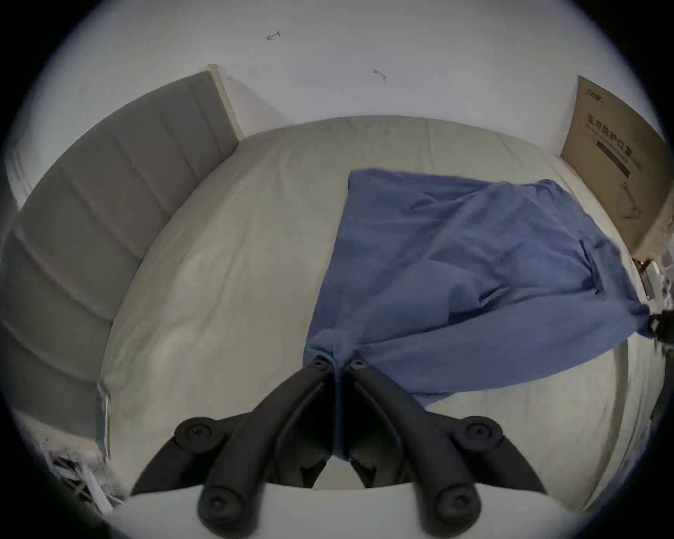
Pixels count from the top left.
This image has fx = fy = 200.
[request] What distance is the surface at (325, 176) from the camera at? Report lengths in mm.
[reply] It's about 346 mm away.
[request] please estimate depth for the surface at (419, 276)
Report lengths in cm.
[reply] Estimated at 17.8 cm.
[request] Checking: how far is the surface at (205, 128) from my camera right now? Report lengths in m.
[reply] Looks like 0.453 m.
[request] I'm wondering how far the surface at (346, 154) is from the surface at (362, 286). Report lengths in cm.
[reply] Around 32.8 cm, point to point.
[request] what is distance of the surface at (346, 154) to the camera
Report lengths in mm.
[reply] Roughly 389 mm.
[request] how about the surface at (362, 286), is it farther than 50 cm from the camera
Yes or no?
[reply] no
